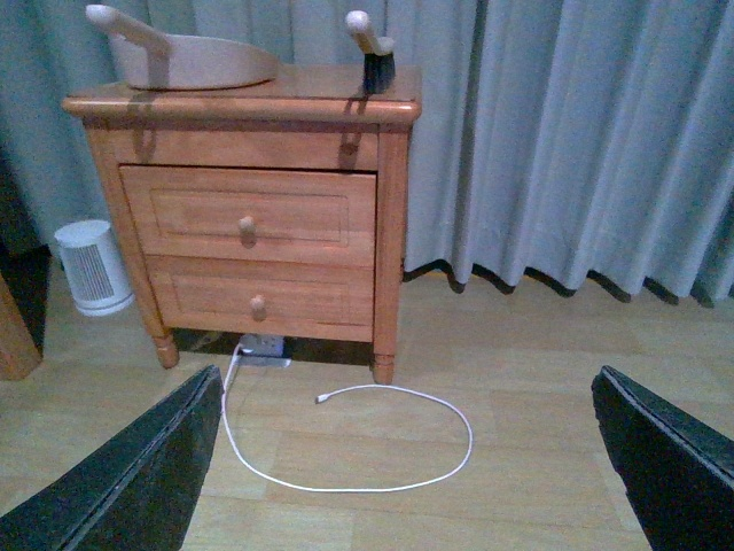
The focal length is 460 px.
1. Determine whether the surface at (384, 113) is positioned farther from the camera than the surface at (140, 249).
No.
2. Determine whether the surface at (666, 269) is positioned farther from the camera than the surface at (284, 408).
Yes.
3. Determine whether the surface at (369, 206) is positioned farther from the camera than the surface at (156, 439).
Yes.
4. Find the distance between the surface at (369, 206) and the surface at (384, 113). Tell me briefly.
The surface at (369, 206) and the surface at (384, 113) sit about 136 mm from each other.
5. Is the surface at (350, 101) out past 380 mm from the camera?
Yes.
